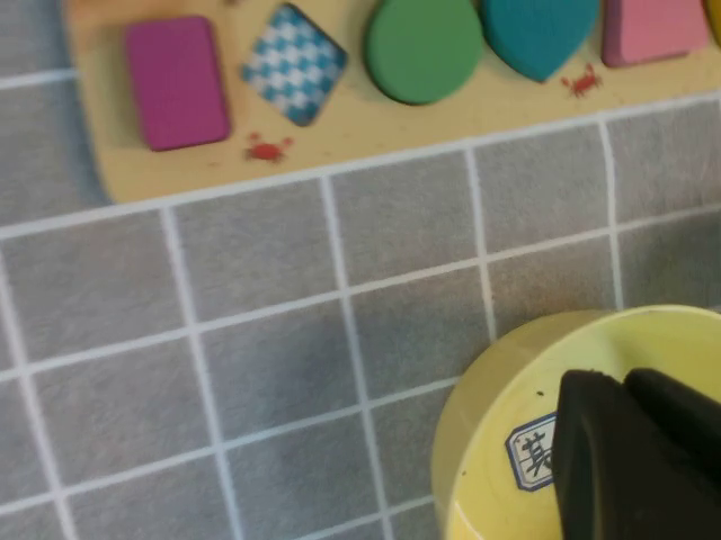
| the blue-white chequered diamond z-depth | 19.6 cm |
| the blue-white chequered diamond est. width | 2.5 cm |
